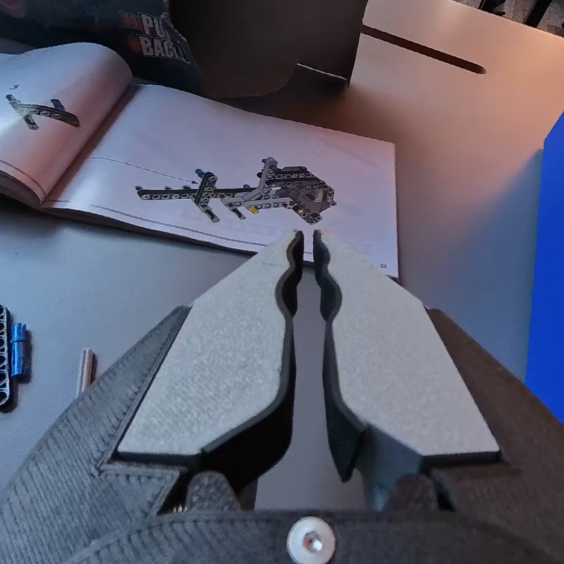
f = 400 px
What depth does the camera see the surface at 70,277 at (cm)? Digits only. 19.9
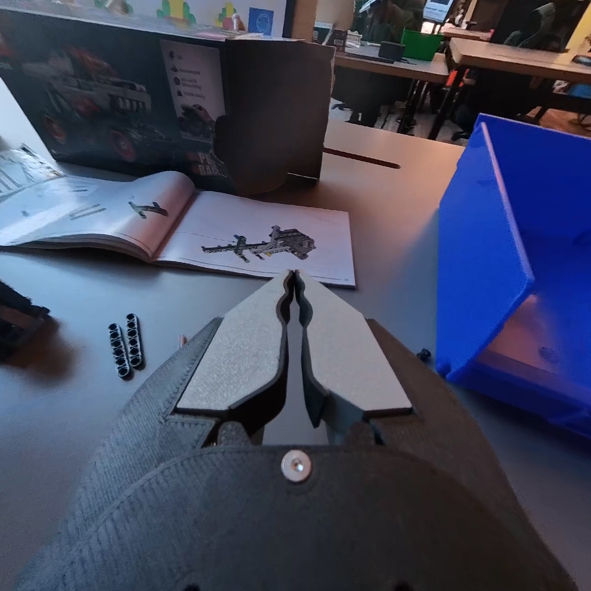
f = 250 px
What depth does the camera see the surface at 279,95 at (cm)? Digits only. 25.4
